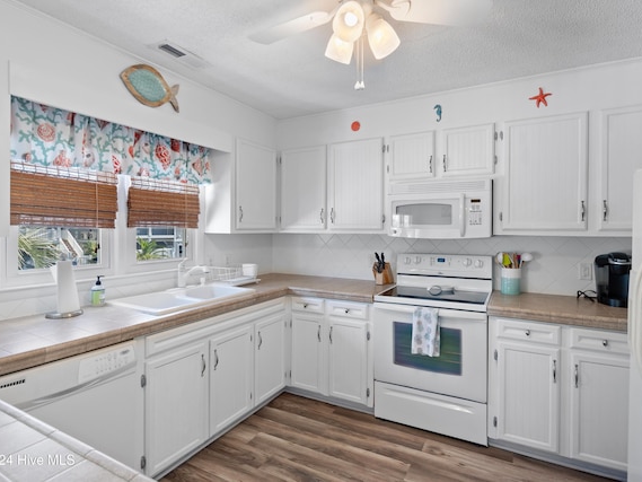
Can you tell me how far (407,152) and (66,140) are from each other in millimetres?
2263

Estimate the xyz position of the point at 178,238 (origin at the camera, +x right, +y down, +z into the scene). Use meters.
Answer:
(-1.14, -0.02, 2.95)

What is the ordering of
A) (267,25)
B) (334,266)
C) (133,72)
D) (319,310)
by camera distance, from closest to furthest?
1. (267,25)
2. (133,72)
3. (319,310)
4. (334,266)

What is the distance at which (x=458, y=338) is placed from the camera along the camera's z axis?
7.65ft

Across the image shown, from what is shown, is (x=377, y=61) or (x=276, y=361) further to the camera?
(x=276, y=361)

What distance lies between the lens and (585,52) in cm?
210

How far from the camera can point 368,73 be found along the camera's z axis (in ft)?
8.08

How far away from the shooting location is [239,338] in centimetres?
247

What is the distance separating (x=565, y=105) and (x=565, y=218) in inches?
29.4

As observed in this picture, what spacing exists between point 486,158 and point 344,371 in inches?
74.6

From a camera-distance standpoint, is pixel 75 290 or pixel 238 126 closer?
pixel 75 290

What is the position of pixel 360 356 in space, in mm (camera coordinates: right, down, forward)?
(297, 859, 2689)

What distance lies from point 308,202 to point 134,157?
1.45m

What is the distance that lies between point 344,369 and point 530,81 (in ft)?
8.03

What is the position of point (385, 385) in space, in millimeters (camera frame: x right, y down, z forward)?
(464, 1037, 2581)

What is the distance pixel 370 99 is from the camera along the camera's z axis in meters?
2.94

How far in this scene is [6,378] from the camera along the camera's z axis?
1.35 m

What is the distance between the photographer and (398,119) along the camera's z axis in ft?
9.62

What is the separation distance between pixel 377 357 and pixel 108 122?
2.33m

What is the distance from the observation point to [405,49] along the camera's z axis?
2098 mm

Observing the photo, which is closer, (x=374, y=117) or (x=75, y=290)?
(x=75, y=290)

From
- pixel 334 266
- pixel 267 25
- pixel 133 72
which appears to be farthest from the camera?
pixel 334 266

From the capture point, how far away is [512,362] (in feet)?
7.13
